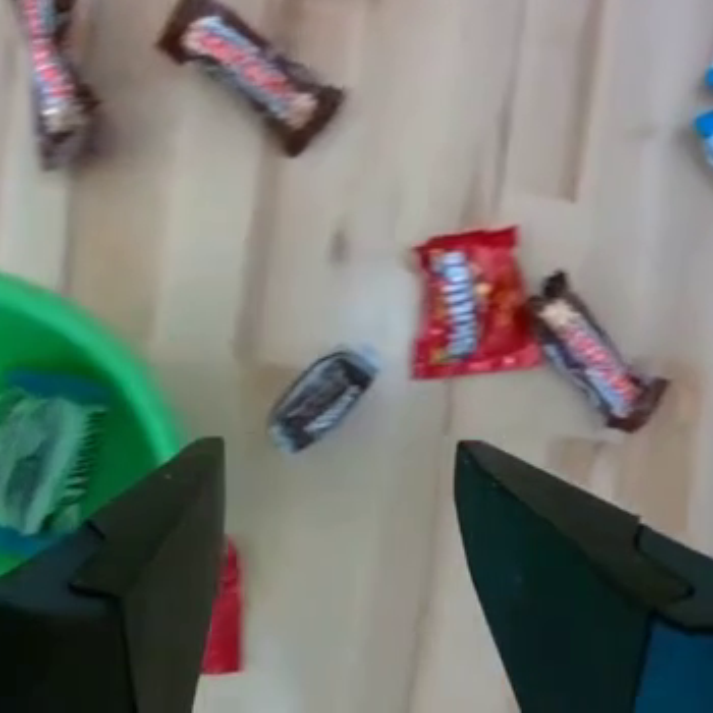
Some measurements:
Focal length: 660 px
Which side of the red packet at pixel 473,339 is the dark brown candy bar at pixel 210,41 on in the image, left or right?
left

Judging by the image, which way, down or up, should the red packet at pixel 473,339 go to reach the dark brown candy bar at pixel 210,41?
up

